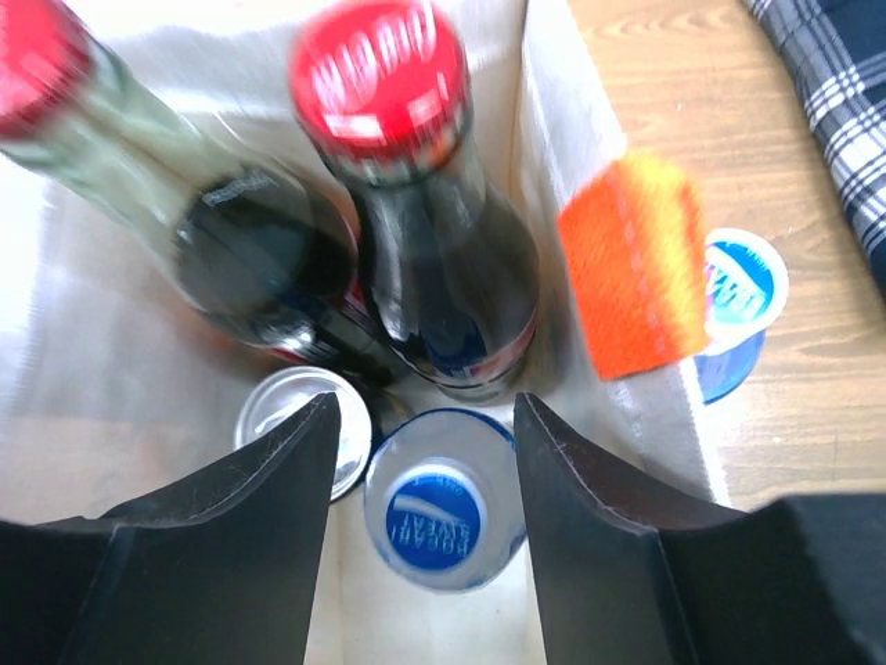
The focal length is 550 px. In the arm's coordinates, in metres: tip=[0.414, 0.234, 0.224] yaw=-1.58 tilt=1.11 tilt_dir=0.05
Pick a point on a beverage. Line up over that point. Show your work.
Beverage: pixel (443, 520)
Going straight down, the gripper lands at: (440, 417)
Offset right in the picture ≈ 0.005 m
Offset up in the picture ≈ -0.029 m
Picture right, in the arm's axes = (cos(yaw), sin(yaw)) = (cos(-1.58), sin(-1.58)) = (-0.009, -1.000)
Picture up, in the arm's axes = (-sin(yaw), cos(yaw)) = (1.000, -0.009)
Move = offset right × picture right + offset up × picture up = 0.005 × (-0.009, -1.000) + (-0.029) × (1.000, -0.009) = (-0.029, -0.005) m
Target = tip + move = (0.414, 0.234) + (-0.029, -0.005) = (0.385, 0.229) m
Distance to move = √((-0.029)² + (-0.005)²) = 0.029 m
Lined up to begin with (within 0.02 m)? 0.029 ≥ 0.02, so no
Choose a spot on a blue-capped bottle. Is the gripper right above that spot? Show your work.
Blue-capped bottle: pixel (741, 284)
Going straight down, the gripper lands at: (440, 417)
Offset right in the picture ≈ 0.085 m
Offset up in the picture ≈ 0.030 m
Picture right, in the arm's axes = (cos(yaw), sin(yaw)) = (cos(-1.58), sin(-1.58)) = (-0.009, -1.000)
Picture up, in the arm's axes = (-sin(yaw), cos(yaw)) = (1.000, -0.009)
Move = offset right × picture right + offset up × picture up = 0.085 × (-0.009, -1.000) + 0.030 × (1.000, -0.009) = (0.029, -0.085) m
Target = tip + move = (0.414, 0.234) + (0.029, -0.085) = (0.443, 0.149) m
Distance to move = √(0.029² + (-0.085)²) = 0.090 m
Lined up (within 0.02 m)? 0.090 ≥ 0.02, so no
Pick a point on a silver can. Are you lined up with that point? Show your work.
Silver can: pixel (274, 401)
Going straight down, the gripper lands at: (440, 417)
Offset right in the picture ≈ -0.069 m
Offset up in the picture ≈ 0.010 m
Picture right, in the arm's axes = (cos(yaw), sin(yaw)) = (cos(-1.58), sin(-1.58)) = (-0.009, -1.000)
Picture up, in the arm's axes = (-sin(yaw), cos(yaw)) = (1.000, -0.009)
Move = offset right × picture right + offset up × picture up = -0.069 × (-0.009, -1.000) + 0.010 × (1.000, -0.009) = (0.011, 0.069) m
Target = tip + move = (0.414, 0.234) + (0.011, 0.069) = (0.425, 0.303) m
Distance to move = √(0.011² + 0.069²) = 0.070 m
Lined up (within 0.02 m)? 0.070 ≥ 0.02, so no
